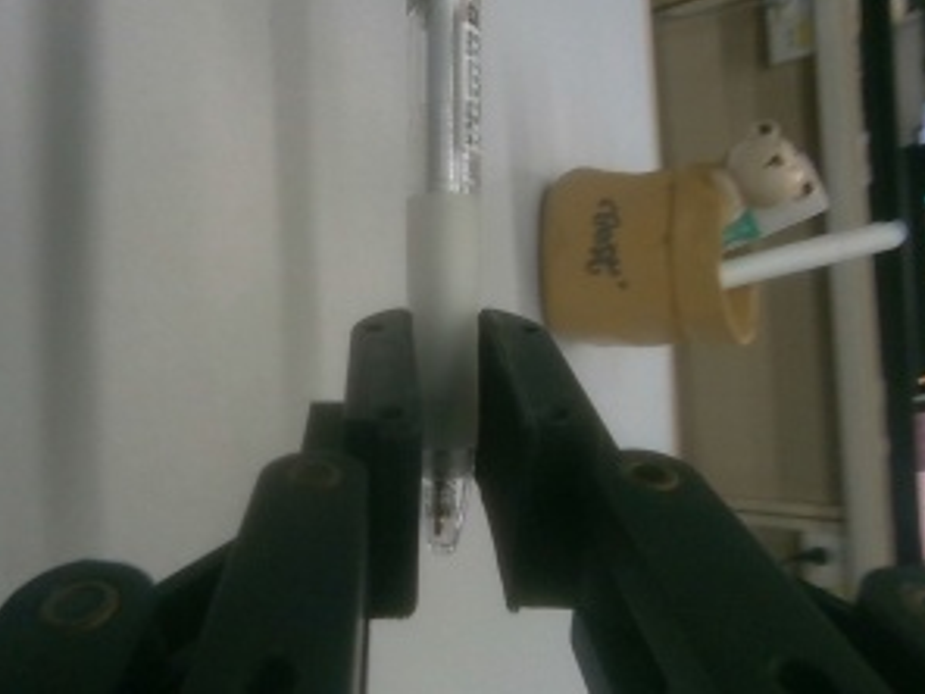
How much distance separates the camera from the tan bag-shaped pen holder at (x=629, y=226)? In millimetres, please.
I'd estimate 277 millimetres.
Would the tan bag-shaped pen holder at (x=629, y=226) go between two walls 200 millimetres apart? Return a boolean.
True
